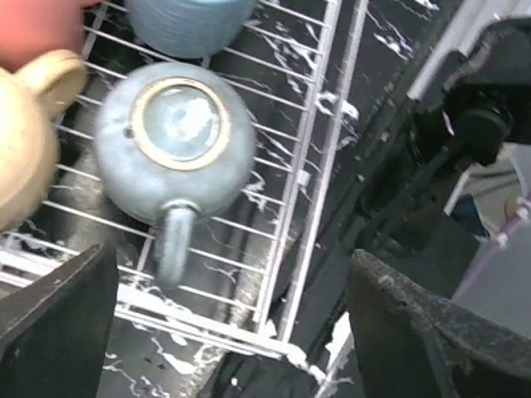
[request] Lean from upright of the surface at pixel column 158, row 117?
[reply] 81 degrees
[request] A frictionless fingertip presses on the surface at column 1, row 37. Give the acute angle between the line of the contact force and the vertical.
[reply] 77 degrees
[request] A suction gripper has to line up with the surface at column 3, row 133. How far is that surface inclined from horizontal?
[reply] 30 degrees
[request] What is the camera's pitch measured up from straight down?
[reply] 22 degrees
